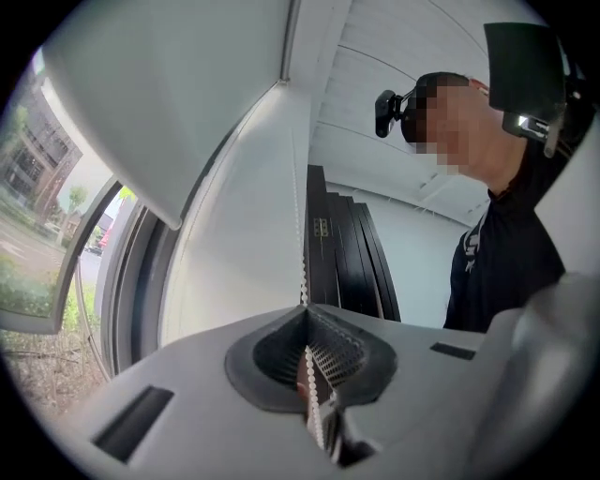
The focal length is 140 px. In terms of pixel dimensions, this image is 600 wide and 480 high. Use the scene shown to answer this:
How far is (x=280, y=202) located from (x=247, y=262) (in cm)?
13.7

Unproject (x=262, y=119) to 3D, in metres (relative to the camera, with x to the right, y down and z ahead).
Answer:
(-0.136, -0.445, 0.419)

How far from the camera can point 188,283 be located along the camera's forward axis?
8.03 inches

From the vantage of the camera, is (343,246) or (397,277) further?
(397,277)

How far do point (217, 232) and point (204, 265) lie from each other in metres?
0.066

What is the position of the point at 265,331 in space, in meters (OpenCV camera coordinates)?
(-0.020, 0.053, 0.071)

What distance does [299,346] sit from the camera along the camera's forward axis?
9.4cm

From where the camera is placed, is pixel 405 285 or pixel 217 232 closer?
pixel 217 232

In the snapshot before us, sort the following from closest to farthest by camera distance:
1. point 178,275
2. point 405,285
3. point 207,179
point 178,275, point 207,179, point 405,285

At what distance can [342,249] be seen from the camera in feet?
1.528

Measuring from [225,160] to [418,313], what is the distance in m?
2.257

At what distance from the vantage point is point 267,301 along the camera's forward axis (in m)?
0.221

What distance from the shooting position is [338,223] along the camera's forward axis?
1.646 feet

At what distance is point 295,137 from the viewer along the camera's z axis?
1.318 ft

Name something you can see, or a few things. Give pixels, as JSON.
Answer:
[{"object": "beads", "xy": [302, 253]}]

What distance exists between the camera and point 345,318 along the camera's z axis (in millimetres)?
85

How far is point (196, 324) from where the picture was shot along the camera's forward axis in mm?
182

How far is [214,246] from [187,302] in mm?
111
